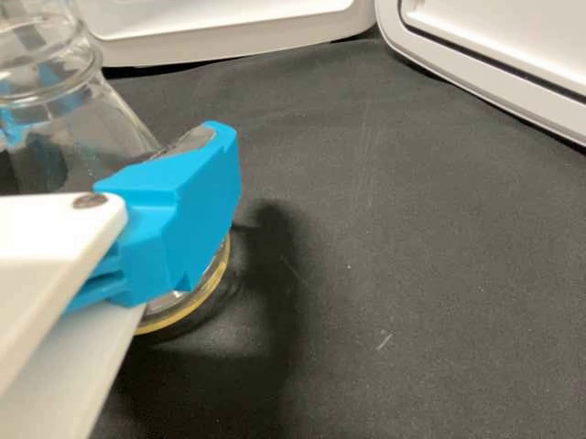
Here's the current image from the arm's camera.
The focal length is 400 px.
**What's the straight distance from the spot at pixel 384,208 over to the spot at pixel 357,204 (inches)?**
About 0.6 inches.

**Which is the more faraway one, the spot at pixel 523,294 or the spot at pixel 357,204?**
The spot at pixel 357,204.

**Distance, the spot at pixel 222,366 to the spot at pixel 523,294 (inches)?**
About 5.2 inches.

**In terms of distance from the camera, by what margin does the spot at pixel 384,208 exceed the spot at pixel 447,298 (inches)?**
About 1.5 inches.

